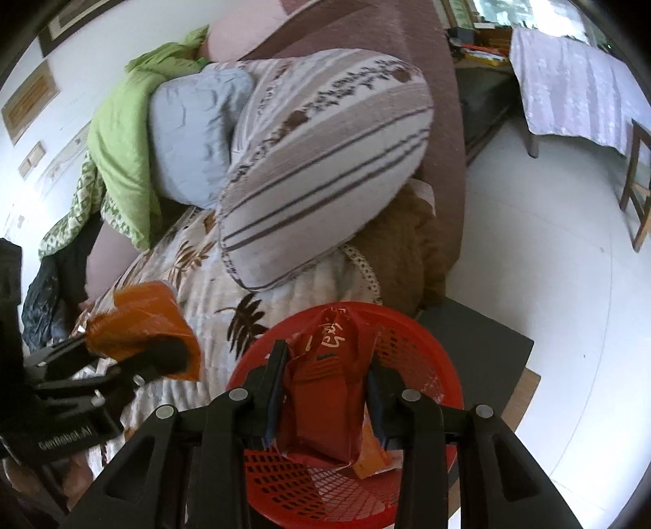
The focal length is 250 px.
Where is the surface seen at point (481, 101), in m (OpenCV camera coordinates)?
(0.683, -0.757, 0.684)

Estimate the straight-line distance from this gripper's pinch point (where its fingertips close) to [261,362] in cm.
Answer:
13.1

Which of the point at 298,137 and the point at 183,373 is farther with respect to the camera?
the point at 298,137

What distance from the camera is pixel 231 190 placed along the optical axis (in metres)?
0.23

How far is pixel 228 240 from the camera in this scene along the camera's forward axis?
0.24 m

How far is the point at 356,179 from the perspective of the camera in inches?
8.48

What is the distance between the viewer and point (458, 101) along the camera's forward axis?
338 millimetres

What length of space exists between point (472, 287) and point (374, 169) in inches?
23.96

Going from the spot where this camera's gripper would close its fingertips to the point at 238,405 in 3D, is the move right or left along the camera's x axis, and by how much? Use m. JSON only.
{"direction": "left", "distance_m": 0.028}

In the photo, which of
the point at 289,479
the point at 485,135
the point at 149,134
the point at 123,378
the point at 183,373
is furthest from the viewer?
the point at 485,135

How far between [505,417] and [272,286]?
1.484 feet

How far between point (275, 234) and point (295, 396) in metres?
0.17

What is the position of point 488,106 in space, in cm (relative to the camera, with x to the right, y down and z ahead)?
(76.6, -79.4, 73.5)

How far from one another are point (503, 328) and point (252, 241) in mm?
378

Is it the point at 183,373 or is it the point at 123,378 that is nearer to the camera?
the point at 123,378

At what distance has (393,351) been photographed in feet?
0.72

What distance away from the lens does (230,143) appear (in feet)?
1.58

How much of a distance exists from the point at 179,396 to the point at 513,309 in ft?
2.60

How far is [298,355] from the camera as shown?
4.36 inches

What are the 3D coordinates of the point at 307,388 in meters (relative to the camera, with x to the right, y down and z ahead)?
(-0.005, 0.043, 0.093)

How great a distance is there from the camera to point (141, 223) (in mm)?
538

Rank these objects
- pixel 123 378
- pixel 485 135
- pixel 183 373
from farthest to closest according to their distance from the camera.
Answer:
pixel 485 135, pixel 183 373, pixel 123 378

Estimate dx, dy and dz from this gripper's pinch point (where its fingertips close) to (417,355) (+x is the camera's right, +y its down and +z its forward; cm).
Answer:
(8.0, 2.6, 6.3)

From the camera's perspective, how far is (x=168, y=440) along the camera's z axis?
0.05m

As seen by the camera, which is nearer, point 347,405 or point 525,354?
point 347,405

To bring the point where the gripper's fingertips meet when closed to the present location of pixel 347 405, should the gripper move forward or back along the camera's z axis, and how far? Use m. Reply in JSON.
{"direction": "back", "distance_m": 0.042}

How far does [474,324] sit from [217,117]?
2.031 feet
